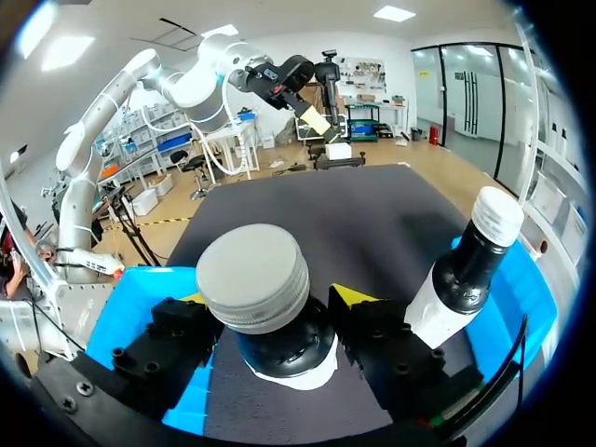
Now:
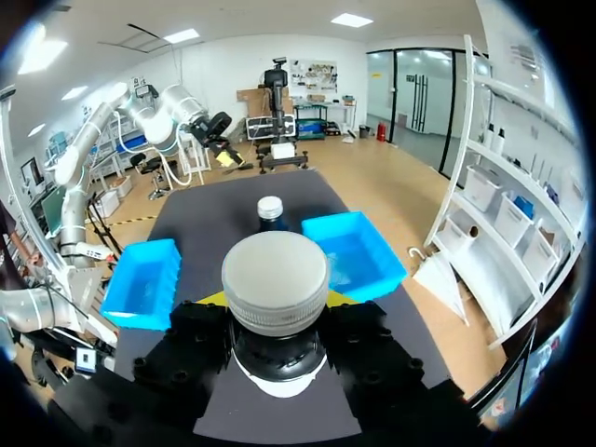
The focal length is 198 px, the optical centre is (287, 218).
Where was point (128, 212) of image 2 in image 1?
[167, 212]
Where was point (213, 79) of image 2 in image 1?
hidden
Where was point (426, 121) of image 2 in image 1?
[479, 123]
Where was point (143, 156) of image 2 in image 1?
[185, 154]
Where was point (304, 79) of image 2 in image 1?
[352, 78]
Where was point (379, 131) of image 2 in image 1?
[431, 134]
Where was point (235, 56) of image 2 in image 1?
[278, 54]
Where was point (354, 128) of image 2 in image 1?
[407, 131]
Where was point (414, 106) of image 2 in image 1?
[466, 106]
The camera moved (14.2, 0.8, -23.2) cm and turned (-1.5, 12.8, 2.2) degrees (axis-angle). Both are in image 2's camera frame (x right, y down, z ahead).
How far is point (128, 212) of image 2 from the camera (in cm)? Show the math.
Match in image 1: (167, 212)
Lens distortion: too large to triangulate
Estimated depth ≈ 201.7 cm
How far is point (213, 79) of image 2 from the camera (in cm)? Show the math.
Match in image 1: hidden, so can't triangulate
Estimated depth ≈ 318.0 cm
